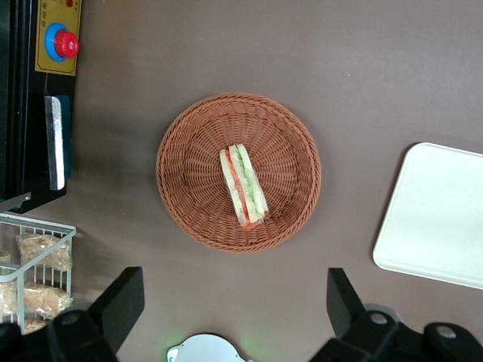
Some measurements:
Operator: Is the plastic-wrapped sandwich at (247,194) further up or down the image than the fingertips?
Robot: up
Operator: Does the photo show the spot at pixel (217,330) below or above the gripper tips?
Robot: below
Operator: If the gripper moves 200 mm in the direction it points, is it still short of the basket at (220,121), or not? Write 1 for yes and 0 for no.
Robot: 1
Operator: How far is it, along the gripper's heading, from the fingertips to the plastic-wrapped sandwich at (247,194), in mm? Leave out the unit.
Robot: 348
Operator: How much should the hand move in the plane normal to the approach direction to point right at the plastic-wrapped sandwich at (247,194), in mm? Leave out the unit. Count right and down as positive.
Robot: -9, 42
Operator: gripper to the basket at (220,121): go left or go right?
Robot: left
